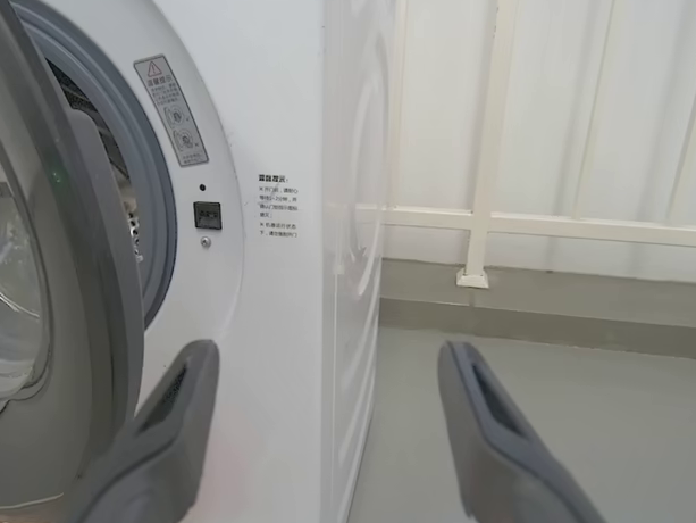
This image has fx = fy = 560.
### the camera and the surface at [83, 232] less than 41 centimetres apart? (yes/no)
Yes.

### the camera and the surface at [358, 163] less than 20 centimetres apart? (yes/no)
No.

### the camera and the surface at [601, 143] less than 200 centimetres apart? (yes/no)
Yes.

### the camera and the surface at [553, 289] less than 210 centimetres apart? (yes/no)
Yes.

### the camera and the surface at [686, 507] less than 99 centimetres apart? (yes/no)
Yes.

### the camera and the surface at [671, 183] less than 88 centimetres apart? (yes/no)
No.

